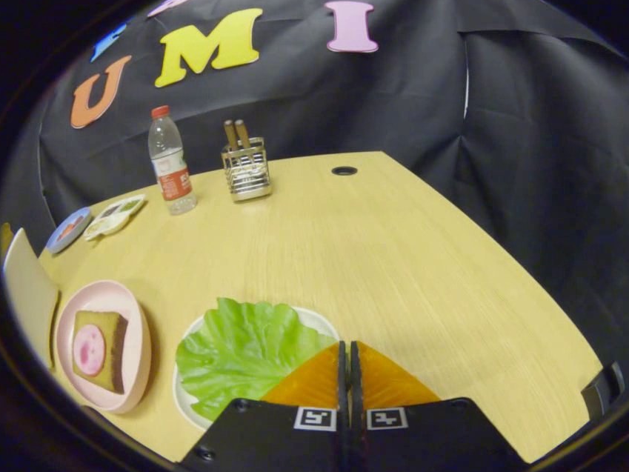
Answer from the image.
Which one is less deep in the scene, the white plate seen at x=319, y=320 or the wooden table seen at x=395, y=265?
the white plate
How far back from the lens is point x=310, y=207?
about 0.379 m
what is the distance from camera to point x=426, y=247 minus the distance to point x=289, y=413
about 0.202 m
